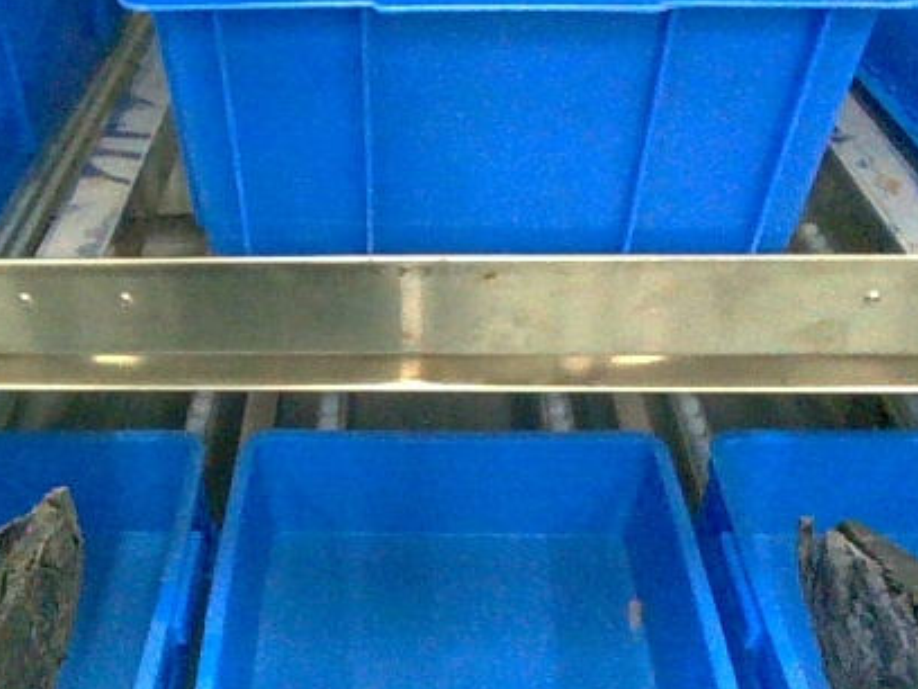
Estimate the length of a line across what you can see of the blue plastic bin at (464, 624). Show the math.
Physical size: about 42.8 cm
Edges: (208, 623), (719, 627)
Size in pixels = sqrt((719 - 208)^2 + (627 - 623)^2) = 511 px
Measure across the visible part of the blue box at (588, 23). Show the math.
Physical size: about 32.4 cm
Edges: (158, 23), (871, 23)
Size in pixels = 871 - 158 = 713 px
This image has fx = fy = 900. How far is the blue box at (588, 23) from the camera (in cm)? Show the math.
Depth = focal length * physical size / size in pixels = 900 * 32.4 / 713 = 40.9 cm
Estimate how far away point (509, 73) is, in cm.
41.5
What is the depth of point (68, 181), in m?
0.58
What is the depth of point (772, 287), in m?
0.41
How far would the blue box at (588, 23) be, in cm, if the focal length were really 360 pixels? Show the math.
Depth = focal length * physical size / size in pixels = 360 * 32.4 / 713 = 16.4 cm
